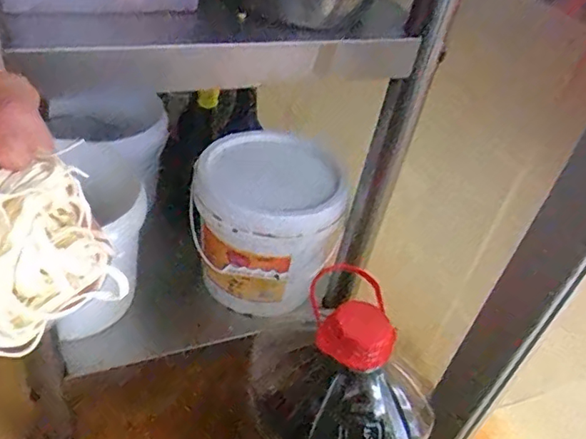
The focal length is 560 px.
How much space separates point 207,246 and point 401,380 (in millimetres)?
312

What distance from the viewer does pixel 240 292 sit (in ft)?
2.626

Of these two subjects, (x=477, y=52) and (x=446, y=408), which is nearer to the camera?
(x=477, y=52)

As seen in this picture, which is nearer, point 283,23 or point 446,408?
point 283,23

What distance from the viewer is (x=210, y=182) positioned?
0.762 metres

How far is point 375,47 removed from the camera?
621 mm

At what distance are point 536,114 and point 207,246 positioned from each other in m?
0.449

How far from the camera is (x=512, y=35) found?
1.576 feet

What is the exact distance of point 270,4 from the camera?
0.550 meters

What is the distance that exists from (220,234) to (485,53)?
385mm

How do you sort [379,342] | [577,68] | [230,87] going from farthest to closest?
[230,87], [379,342], [577,68]

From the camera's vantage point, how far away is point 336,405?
628mm

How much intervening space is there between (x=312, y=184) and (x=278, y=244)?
102mm

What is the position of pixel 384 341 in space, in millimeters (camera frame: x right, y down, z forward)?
(100, 134, 615)

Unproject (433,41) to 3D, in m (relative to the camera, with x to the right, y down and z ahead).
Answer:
(0.162, -0.206, 0.651)

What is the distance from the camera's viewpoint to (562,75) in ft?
1.347

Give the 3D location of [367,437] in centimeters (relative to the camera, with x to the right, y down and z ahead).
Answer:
(8.0, 23.6, 60.3)

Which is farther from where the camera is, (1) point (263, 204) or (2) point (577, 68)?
(1) point (263, 204)

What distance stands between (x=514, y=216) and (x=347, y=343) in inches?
10.28

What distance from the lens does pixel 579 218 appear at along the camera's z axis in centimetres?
61.9

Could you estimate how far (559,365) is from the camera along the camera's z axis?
41.14 inches

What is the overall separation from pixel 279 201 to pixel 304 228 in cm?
5.1

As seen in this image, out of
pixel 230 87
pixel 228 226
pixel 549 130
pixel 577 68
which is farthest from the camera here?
pixel 230 87
